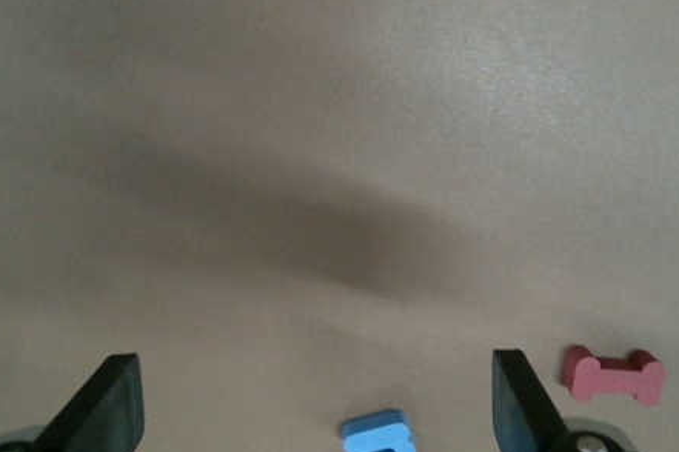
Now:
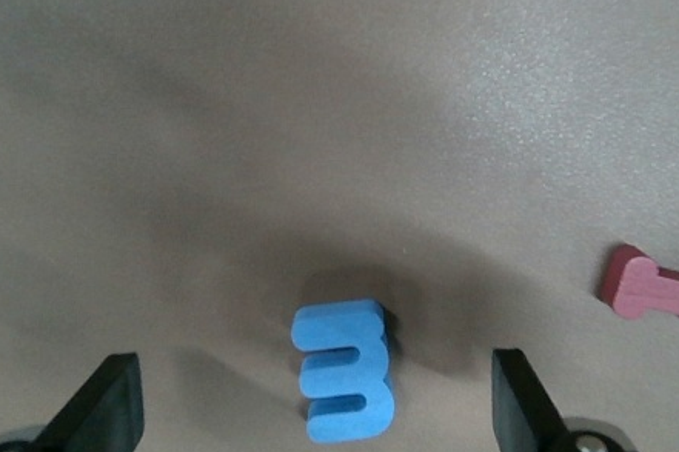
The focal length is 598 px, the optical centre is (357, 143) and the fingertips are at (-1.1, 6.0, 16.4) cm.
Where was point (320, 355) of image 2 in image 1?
out of view
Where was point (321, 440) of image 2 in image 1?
out of view
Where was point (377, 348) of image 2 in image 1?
[407, 446]
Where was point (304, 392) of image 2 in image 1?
out of view
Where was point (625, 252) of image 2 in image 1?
[576, 353]
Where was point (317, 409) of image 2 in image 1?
out of view
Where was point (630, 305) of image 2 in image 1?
[583, 391]
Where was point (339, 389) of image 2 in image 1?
out of view
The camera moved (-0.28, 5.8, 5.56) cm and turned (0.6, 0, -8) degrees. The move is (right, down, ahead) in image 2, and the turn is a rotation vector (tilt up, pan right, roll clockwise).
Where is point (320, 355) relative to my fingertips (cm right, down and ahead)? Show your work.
Match in image 1: out of view, so can't triangulate
Depth by eye ≈ 15.6 cm
Right of the camera = (x - centre x) × depth / focal length = (320 - 357) × 15.6 / 598 = -1.0 cm
Down from the camera = (y - centre y) × depth / focal length = (355 - 143) × 15.6 / 598 = 5.5 cm
Offset = (right, down, depth) - fingertips = (-1.0, 5.5, 15.6) - (-1.1, 6.0, 16.4) = (0.1, -0.5, -0.8) cm
Between the fingers? yes
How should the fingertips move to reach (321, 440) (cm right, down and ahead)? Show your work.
Match in image 1: out of view, so can't triangulate
Depth by eye ≈ 15.6 cm
Right of the camera = (x - centre x) × depth / focal length = (321 - 357) × 15.6 / 598 = -0.9 cm
Down from the camera = (y - centre y) × depth / focal length = (440 - 143) × 15.6 / 598 = 7.7 cm
Offset = (right, down, depth) - fingertips = (-0.9, 7.7, 15.6) - (-1.1, 6.0, 16.4) = (0.2, 1.7, -0.8) cm
Between the fingers? maybe
